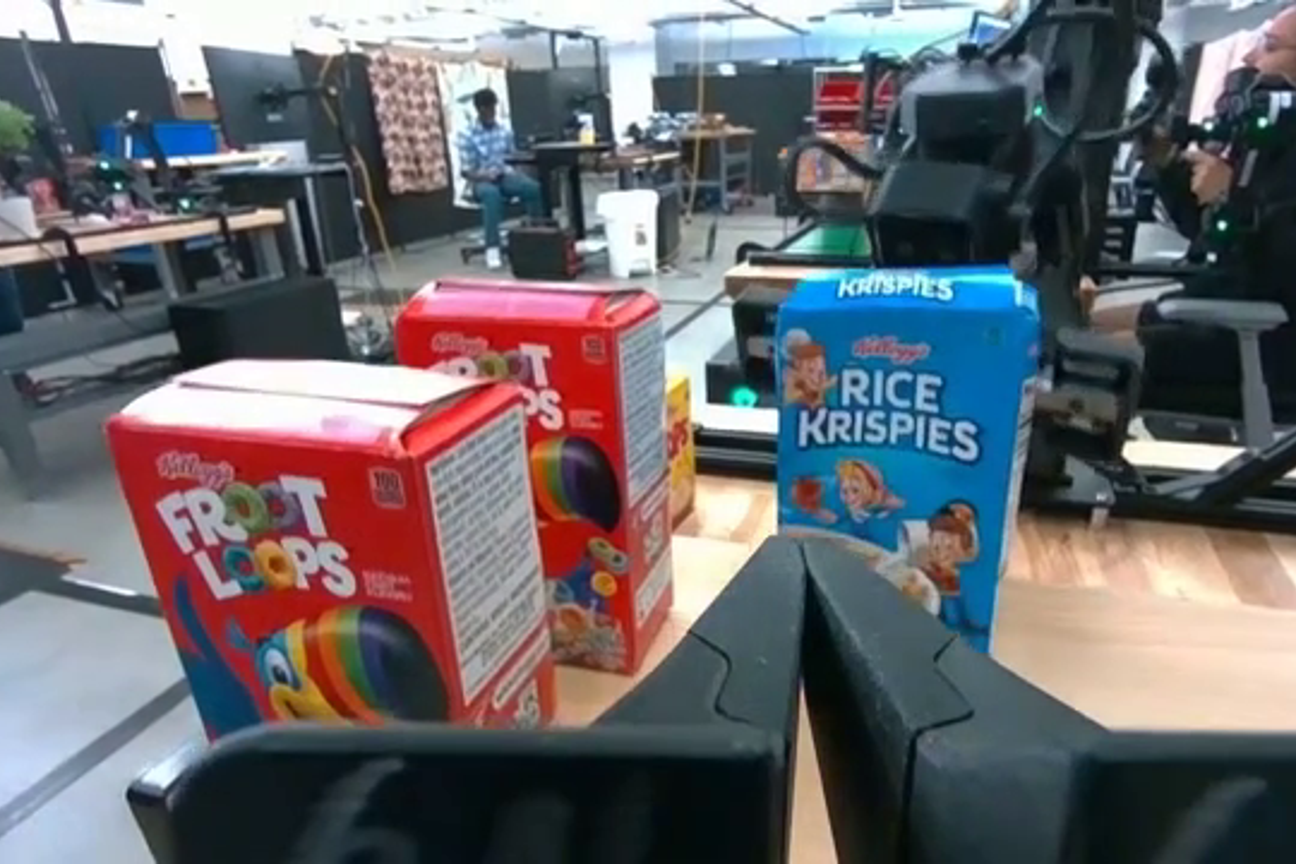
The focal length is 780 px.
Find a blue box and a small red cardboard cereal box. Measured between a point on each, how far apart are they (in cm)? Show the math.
Blue box: at (908, 344), depth ~ 21.2 cm
Small red cardboard cereal box: at (322, 476), depth ~ 14.4 cm
Difference across the image ~ 12.8 cm
Depth difference = 21.2 - 14.4 = 6.8 cm
Total distance = sqrt(difference across the image**2 + depth difference**2) = sqrt(12.8**2 + 6.8**2) = 14.5 cm
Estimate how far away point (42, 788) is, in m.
1.430
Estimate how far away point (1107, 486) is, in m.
0.662
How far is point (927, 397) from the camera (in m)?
0.216
